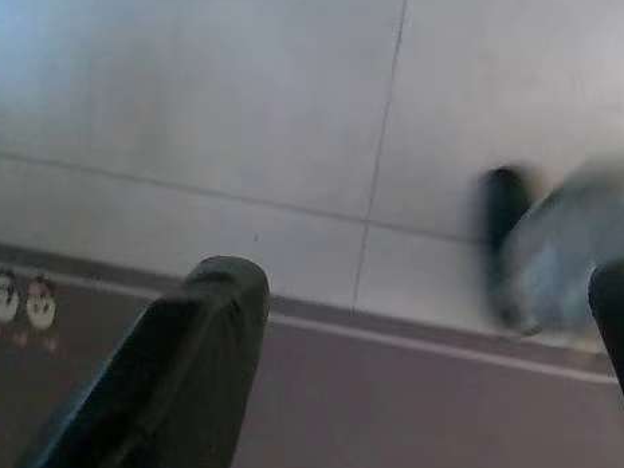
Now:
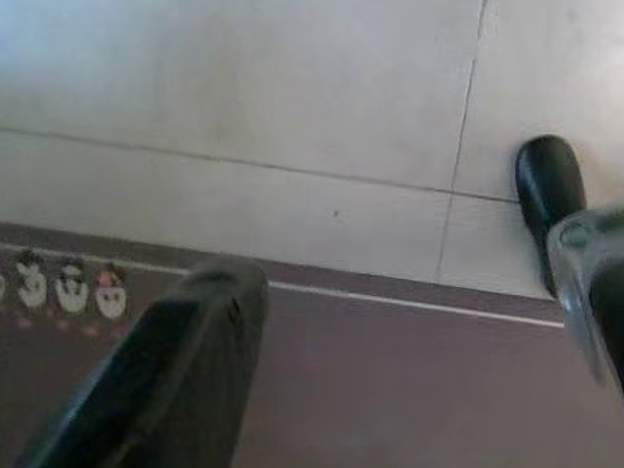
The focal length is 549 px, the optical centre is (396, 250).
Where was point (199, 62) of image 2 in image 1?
[125, 86]
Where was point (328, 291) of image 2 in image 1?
hidden
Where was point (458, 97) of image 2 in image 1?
[374, 130]
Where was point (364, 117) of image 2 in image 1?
[284, 146]
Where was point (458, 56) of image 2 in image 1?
[374, 92]
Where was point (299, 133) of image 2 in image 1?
[222, 159]
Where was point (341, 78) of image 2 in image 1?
[262, 108]
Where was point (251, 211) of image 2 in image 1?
[174, 232]
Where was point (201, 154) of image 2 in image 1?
[127, 175]
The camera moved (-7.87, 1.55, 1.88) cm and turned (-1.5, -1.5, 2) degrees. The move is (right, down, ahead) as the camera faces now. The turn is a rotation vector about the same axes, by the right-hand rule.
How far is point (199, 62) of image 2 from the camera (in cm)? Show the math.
Match in image 1: (125, 86)
Lens distortion: small
With the camera's turn undone = (125, 86) rotated by (1.5, 1.5, -2) degrees = (135, 82)
Parallax in x = 135 - 199 = -64 px
Pixels from centre = 135 - 396 = -261 px
Depth = (focal length × move right - pixels from centre × move ahead) / parallax = (549 × (-7.87) - (-261) × 1.88) / (-64) = (-4320.63 - (-490.68)) / (-64) = -3829.95 / (-64) = 59.8 cm
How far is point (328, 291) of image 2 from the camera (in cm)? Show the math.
Match in image 1: hidden, so can't triangulate
Depth ≈ 64.6 cm
